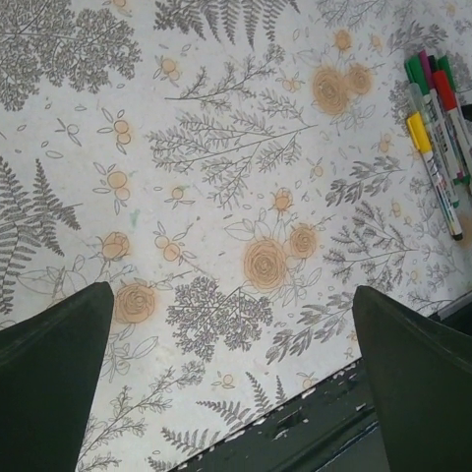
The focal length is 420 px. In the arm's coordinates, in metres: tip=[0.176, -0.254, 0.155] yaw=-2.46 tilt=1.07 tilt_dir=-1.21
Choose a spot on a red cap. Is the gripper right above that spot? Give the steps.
Red cap: at (440, 78)
Going straight down, the gripper lands at: (125, 291)
Offset right in the image ≈ 0.314 m
Offset up in the image ≈ 0.220 m
Image right, in the arm's axes = (cos(yaw), sin(yaw)) = (cos(-2.46), sin(-2.46)) = (-0.777, -0.630)
Image up, in the arm's axes = (-sin(yaw), cos(yaw)) = (0.630, -0.777)
Move = offset right * image right + offset up * image up = 0.314 * (-0.777, -0.630) + 0.220 * (0.630, -0.777) = (-0.105, -0.369) m
New position = tip + move = (0.176, -0.254) + (-0.105, -0.369) = (0.071, -0.623) m
Length of the move = sqrt((-0.105)^2 + (-0.369)^2) = 0.384 m
Lined up (within 0.02 m)? 0.384 >= 0.02, so no
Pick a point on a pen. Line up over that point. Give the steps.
Pen: at (414, 122)
Going straight down, the gripper lands at: (125, 291)
Offset right in the image ≈ 0.284 m
Offset up in the image ≈ 0.170 m
Image right, in the arm's axes = (cos(yaw), sin(yaw)) = (cos(-2.46), sin(-2.46)) = (-0.777, -0.630)
Image up, in the arm's axes = (-sin(yaw), cos(yaw)) = (0.630, -0.777)
Move = offset right * image right + offset up * image up = 0.284 * (-0.777, -0.630) + 0.170 * (0.630, -0.777) = (-0.114, -0.311) m
New position = tip + move = (0.176, -0.254) + (-0.114, -0.311) = (0.062, -0.565) m
Length of the move = sqrt((-0.114)^2 + (-0.311)^2) = 0.331 m
Already lined up (within 0.02 m)? 0.331 >= 0.02, so no
